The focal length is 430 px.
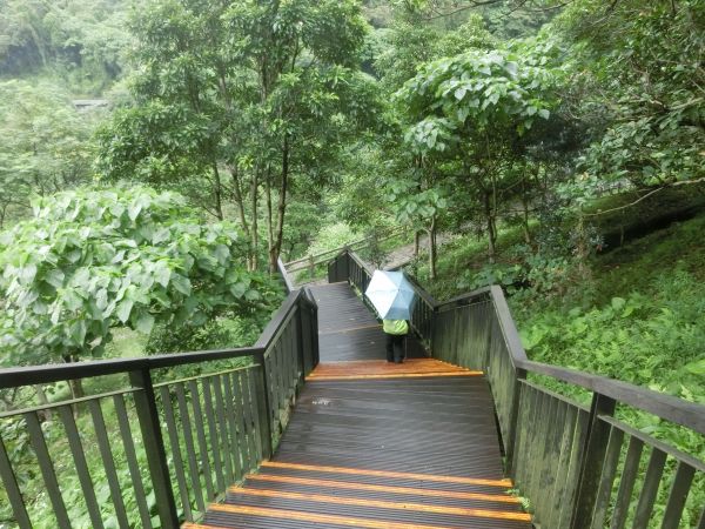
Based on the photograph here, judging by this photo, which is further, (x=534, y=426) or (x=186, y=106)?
(x=186, y=106)

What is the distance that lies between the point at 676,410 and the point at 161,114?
643 centimetres

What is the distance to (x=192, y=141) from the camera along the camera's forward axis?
606 cm

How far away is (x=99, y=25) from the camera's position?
3866 cm

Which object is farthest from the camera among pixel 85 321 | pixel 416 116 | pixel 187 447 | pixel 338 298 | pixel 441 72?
pixel 338 298

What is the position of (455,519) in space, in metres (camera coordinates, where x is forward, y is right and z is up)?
(2.38, 0.56, -1.39)

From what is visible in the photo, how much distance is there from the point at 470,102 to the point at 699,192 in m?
4.96

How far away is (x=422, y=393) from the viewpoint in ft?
14.3

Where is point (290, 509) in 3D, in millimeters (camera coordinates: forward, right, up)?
(2480, -353, -1401)

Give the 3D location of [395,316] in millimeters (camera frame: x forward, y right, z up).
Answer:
(5887, 582, -710)

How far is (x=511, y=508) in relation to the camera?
8.18 ft

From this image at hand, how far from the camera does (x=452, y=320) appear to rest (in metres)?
5.82

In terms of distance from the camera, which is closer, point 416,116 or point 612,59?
point 612,59

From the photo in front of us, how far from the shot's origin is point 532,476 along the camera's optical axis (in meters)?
2.43

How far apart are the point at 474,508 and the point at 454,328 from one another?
3419 millimetres

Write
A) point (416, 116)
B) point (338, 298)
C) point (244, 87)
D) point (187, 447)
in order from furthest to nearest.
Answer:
1. point (338, 298)
2. point (244, 87)
3. point (416, 116)
4. point (187, 447)

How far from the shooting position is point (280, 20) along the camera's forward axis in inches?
218

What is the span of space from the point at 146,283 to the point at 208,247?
0.81m

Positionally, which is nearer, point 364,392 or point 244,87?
point 364,392

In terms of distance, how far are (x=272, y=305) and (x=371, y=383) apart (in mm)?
1378

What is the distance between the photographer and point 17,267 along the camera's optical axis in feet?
9.39

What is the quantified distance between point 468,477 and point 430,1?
4.38 meters

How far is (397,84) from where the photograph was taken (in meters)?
8.55
